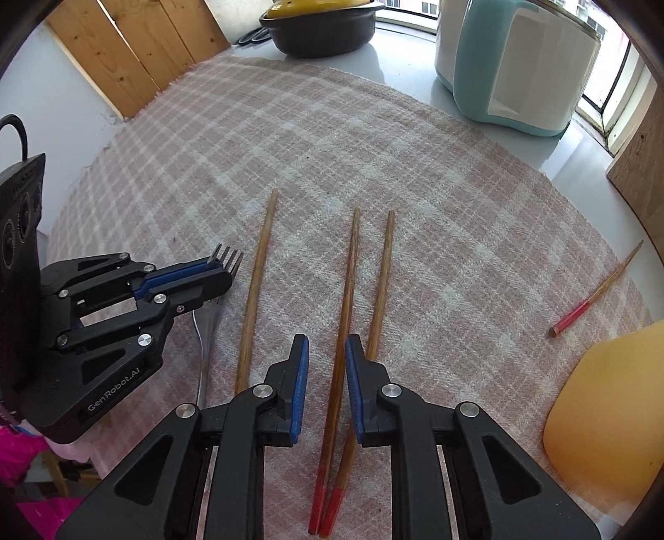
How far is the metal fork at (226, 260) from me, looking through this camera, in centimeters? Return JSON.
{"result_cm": 16.4}
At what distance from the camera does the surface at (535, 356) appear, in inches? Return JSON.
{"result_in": 4.6}
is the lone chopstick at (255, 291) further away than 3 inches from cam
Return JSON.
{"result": true}
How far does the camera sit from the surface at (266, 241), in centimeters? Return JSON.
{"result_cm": 17.0}
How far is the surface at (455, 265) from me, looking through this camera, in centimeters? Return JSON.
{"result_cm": 14.3}
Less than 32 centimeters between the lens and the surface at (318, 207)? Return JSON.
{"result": true}
